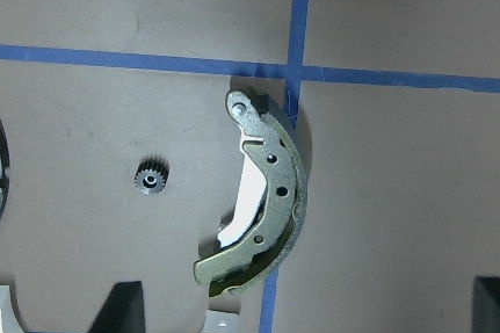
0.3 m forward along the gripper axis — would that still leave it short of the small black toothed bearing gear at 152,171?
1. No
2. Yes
1.
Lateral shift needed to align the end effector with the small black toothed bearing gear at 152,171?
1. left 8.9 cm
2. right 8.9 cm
1.
